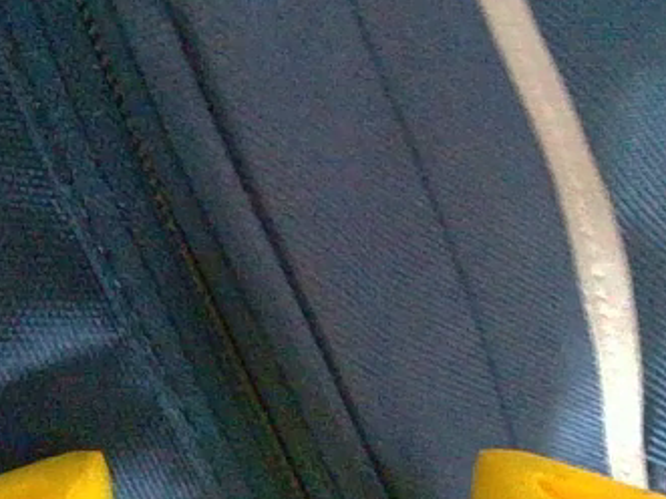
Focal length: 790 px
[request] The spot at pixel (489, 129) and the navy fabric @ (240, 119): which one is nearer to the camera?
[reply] The navy fabric @ (240, 119)
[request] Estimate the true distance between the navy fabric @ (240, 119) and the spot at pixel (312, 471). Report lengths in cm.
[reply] 4.7 cm
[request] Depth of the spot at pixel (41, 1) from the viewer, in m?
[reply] 0.081 m
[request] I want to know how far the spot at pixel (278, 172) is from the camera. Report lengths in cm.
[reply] 9.4 cm
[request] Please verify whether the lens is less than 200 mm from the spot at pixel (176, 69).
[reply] Yep
